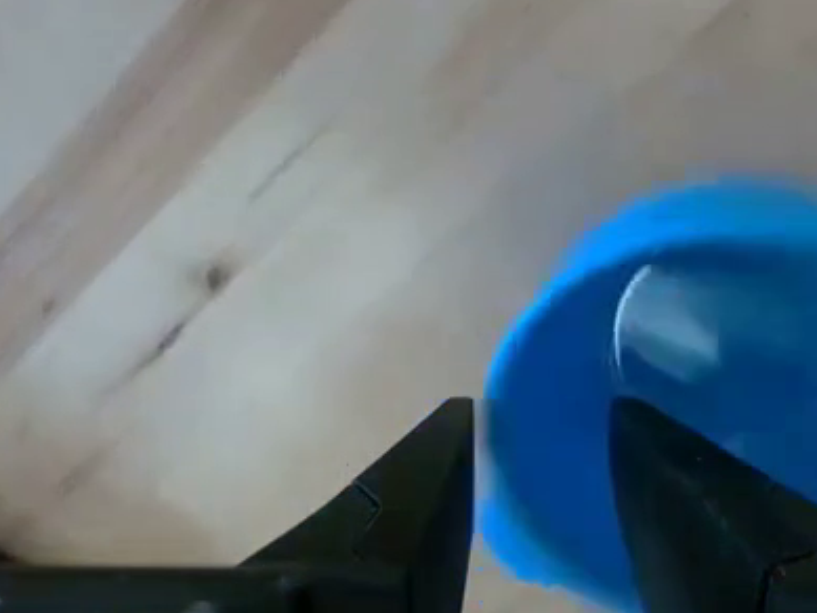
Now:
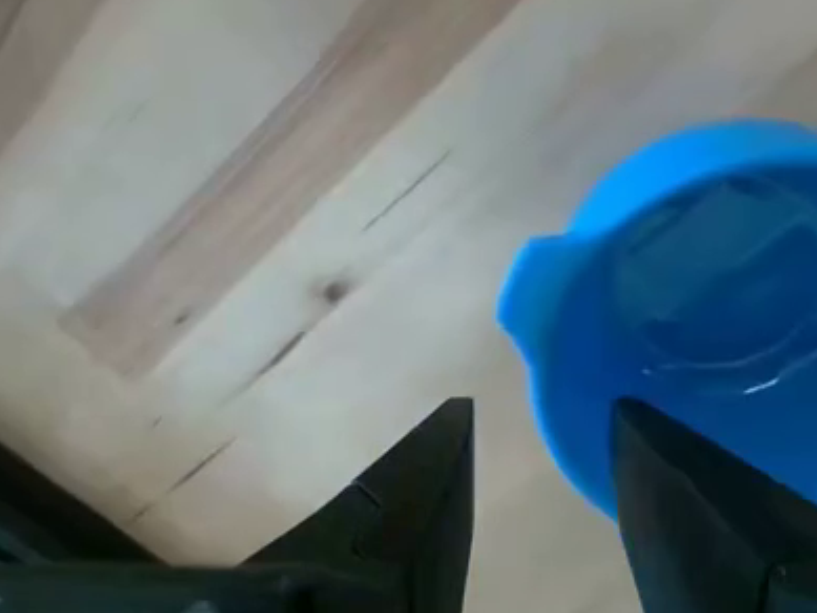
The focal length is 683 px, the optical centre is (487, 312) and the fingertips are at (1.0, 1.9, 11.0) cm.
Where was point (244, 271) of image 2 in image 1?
[113, 253]
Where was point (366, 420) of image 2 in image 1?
[263, 418]
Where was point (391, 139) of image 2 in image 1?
[264, 105]
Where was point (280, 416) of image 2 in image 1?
[168, 414]
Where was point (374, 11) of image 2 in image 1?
out of view
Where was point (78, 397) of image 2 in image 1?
out of view
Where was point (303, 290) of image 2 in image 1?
[181, 274]
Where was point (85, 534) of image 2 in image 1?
out of view
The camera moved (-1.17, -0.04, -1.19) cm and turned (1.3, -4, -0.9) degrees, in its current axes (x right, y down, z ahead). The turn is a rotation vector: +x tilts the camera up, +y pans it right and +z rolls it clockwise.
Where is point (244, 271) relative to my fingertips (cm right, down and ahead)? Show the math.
Match in image 1: (113, 253)
Lens distortion: small
Corrected for the turn = (113, 253) rotated by (-1.3, 4, 0.9) degrees = (174, 265)
Disparity in x = 174 - 244 = -70 px
Pixels from centre = 174 - 487 = -313 px
Depth = (focal length × move right - pixels from centre × move ahead) / disparity = (683 × (-1.17) - (-313) × (-1.19)) / (-70) = (-799.11 - 372.47) / (-70) = -1171.58 / (-70) = 16.7 cm
Right of the camera = (x - centre x) × depth / focal length = (244 - 487) × 16.7 / 683 = -5.9 cm
Down from the camera = (y - centre y) × depth / focal length = (271 - 312) × 16.7 / 683 = -1.0 cm
From the fingertips = (right, down, depth) - fingertips = (-5.9, -1.0, 16.7) - (1.0, 1.9, 11.0) = (-6.9, -2.9, 5.7) cm
Would the fingertips close on that exact spot? no
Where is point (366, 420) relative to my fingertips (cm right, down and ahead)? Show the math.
Match in image 1: (263, 418)
Lens distortion: small
Corrected for the turn = (263, 418) rotated by (-1.3, 4, 0.9) degrees = (312, 429)
Disparity in x = 312 - 366 = -54 px
Pixels from centre = 312 - 487 = -175 px
Depth = (focal length × move right - pixels from centre × move ahead) / disparity = (683 × (-1.17) - (-175) × (-1.19)) / (-54) = (-799.11 - 208.25) / (-54) = -1007.36 / (-54) = 18.7 cm
Right of the camera = (x - centre x) × depth / focal length = (366 - 487) × 18.7 / 683 = -3.3 cm
Down from the camera = (y - centre y) × depth / focal length = (420 - 312) × 18.7 / 683 = 3.0 cm
From the fingertips = (right, down, depth) - fingertips = (-3.3, 3.0, 18.7) - (1.0, 1.9, 11.0) = (-4.3, 1.1, 7.7) cm
Would the fingertips close on that exact spot? no
